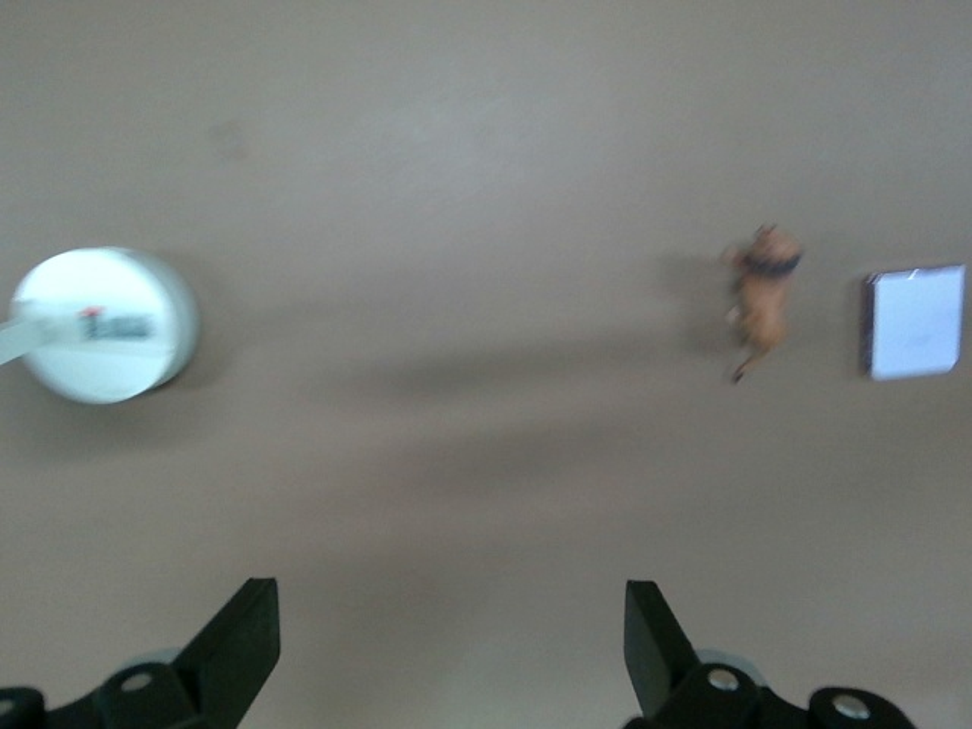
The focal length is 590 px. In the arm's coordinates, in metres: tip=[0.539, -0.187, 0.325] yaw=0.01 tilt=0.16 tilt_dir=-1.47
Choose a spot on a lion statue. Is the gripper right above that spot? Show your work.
Lion statue: pixel (764, 296)
Where the gripper would land: (472, 348)
Error right in the image ≈ 0.226 m
Error up in the image ≈ 0.042 m
Image right, in the arm's axes = (cos(yaw), sin(yaw)) = (cos(0.01), sin(0.01)) = (1.000, 0.010)
Image up, in the arm's axes = (-sin(yaw), cos(yaw)) = (-0.010, 1.000)
Move = error right × image right + error up × image up = 0.226 × (1.000, 0.010) + 0.042 × (-0.010, 1.000) = (0.226, 0.044) m
Target = tip + move = (0.539, -0.187) + (0.226, 0.044) = (0.765, -0.143) m
Distance to move = √(0.226² + 0.044²) = 0.230 m
Lined up (within 0.02 m)? 0.230 ≥ 0.02, so no
